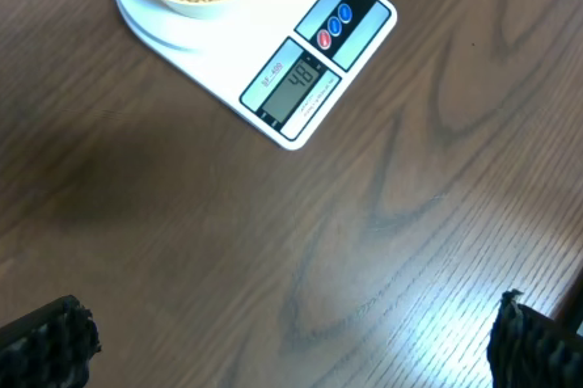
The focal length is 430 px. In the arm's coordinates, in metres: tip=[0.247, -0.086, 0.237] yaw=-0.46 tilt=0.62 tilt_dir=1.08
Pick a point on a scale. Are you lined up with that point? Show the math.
Scale: at (275, 57)
Spot straight below the gripper: (287, 272)
Error right in the picture ~ -0.012 m
Error up in the picture ~ 0.170 m
Picture right, in the arm's axes = (cos(yaw), sin(yaw)) = (cos(-0.46), sin(-0.46)) = (0.896, -0.444)
Picture up, in the arm's axes = (-sin(yaw), cos(yaw)) = (0.444, 0.896)
Move = error right * picture right + error up * picture up = -0.012 * (0.896, -0.444) + 0.170 * (0.444, 0.896) = (0.065, 0.158) m
New position = tip + move = (0.247, -0.086) + (0.065, 0.158) = (0.312, 0.072) m
Length of the move = sqrt(0.065**2 + 0.158**2) = 0.171 m
Lined up (within 0.02 m)? 0.171 >= 0.02, so no
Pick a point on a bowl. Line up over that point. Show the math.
Bowl: at (218, 7)
Spot straight below the gripper: (287, 272)
Error right in the picture ~ -0.050 m
Error up in the picture ~ 0.180 m
Picture right, in the arm's axes = (cos(yaw), sin(yaw)) = (cos(-0.46), sin(-0.46)) = (0.896, -0.444)
Picture up, in the arm's axes = (-sin(yaw), cos(yaw)) = (0.444, 0.896)
Move = error right * picture right + error up * picture up = -0.050 * (0.896, -0.444) + 0.180 * (0.444, 0.896) = (0.035, 0.183) m
New position = tip + move = (0.247, -0.086) + (0.035, 0.183) = (0.282, 0.097) m
Length of the move = sqrt(0.035**2 + 0.183**2) = 0.186 m
Lined up before the move (within 0.02 m)? 0.186 >= 0.02, so no
